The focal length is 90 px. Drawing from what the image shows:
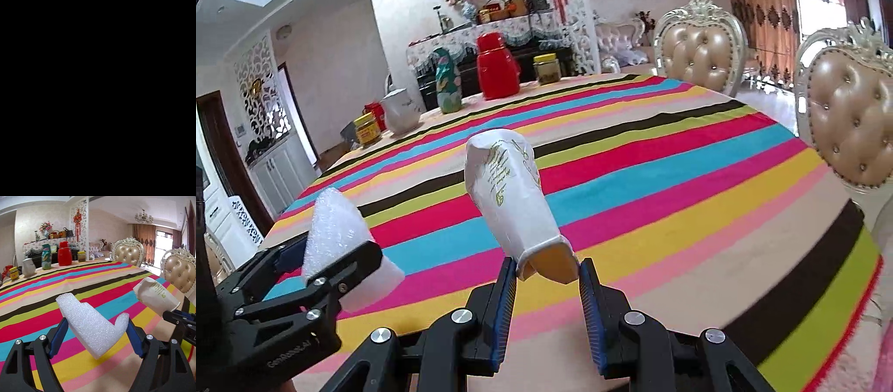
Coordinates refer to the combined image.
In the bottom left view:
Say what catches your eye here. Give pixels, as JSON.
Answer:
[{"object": "window", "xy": [162, 245]}]

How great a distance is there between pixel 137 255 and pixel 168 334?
1.213 meters

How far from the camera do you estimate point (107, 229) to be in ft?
11.359

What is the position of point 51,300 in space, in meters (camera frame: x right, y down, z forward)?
(-0.177, 0.026, 0.324)

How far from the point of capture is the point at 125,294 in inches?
14.42

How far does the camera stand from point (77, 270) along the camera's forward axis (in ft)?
2.167

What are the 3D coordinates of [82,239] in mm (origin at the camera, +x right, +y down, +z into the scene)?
(-428, -1547, 2276)

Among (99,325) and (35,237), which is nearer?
(99,325)

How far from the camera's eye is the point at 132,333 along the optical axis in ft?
0.291

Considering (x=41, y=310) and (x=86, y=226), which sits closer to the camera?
(x=41, y=310)

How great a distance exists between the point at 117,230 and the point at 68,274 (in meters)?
4.718

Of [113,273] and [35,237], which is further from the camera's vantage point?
[35,237]

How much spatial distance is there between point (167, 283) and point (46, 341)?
2.283ft

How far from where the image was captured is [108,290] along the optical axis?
0.394 meters

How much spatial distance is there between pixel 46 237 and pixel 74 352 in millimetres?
2791

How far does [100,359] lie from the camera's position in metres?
0.152

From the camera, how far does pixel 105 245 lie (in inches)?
145.78

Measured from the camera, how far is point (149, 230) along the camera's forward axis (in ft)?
12.179
